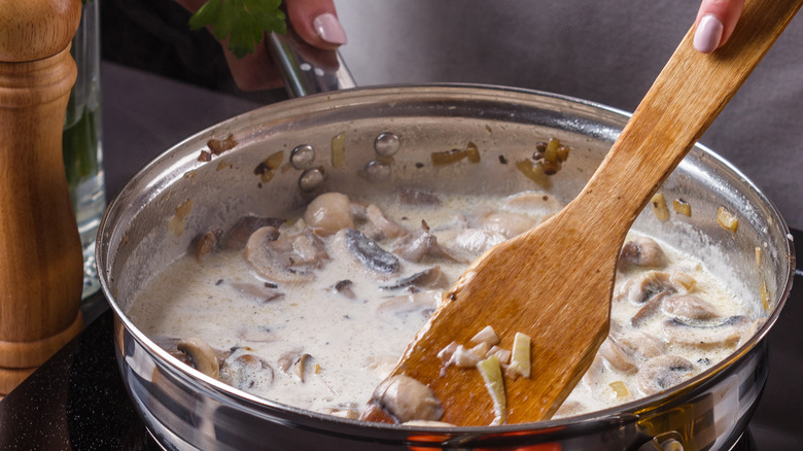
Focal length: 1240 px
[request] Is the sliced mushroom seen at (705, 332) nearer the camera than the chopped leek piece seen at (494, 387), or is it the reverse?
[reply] chopped leek piece
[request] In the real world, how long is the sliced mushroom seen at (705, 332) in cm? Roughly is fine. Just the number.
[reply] 3
